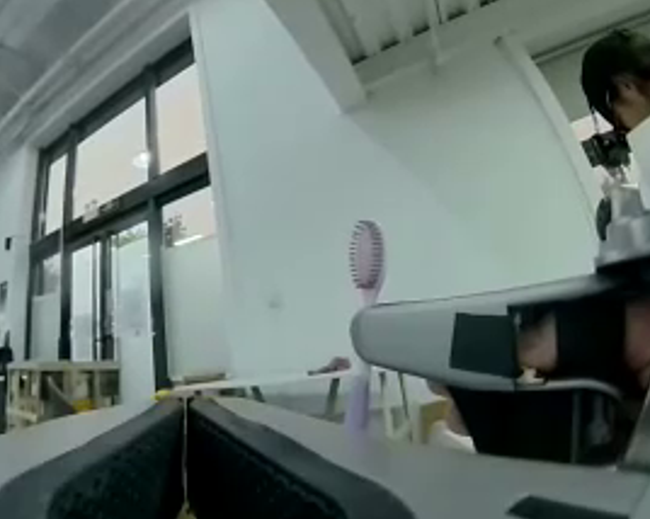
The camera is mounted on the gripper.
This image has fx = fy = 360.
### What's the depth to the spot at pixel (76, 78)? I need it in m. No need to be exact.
approx. 3.6 m

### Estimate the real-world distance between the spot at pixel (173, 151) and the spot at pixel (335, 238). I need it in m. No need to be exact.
approx. 2.0 m

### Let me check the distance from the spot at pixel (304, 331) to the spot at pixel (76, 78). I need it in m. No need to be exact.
approx. 4.2 m

